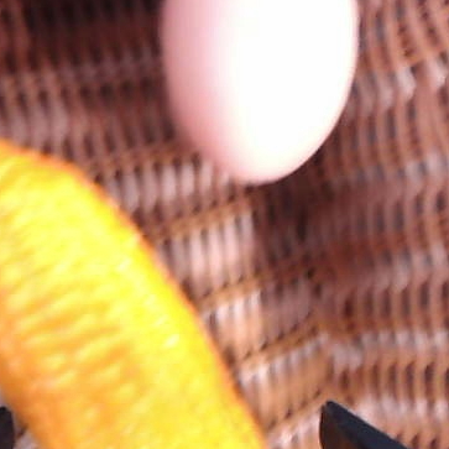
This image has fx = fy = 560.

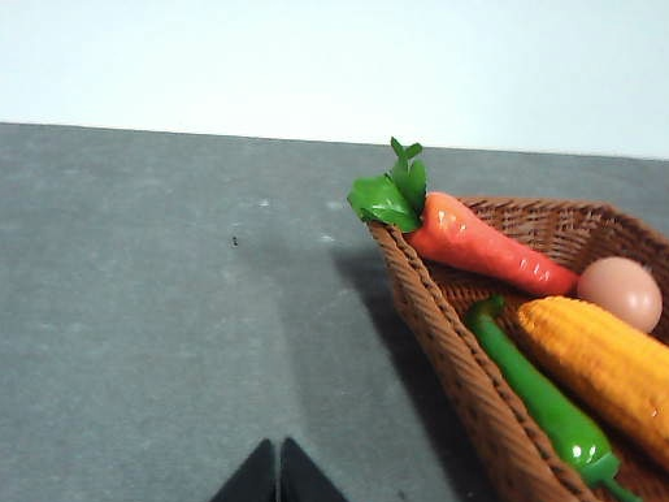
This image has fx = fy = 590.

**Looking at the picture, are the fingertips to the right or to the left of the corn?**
Left.

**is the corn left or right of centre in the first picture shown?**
Left.

